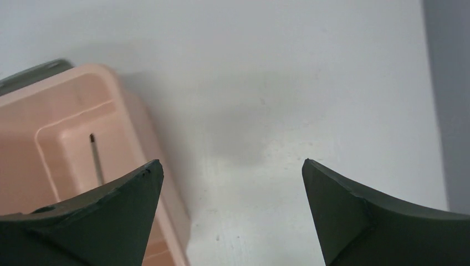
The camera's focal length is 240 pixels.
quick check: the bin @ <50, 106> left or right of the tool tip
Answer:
left
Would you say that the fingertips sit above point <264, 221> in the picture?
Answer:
yes
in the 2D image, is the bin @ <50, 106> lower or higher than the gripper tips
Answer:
higher
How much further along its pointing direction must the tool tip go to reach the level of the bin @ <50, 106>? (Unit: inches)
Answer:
6.3
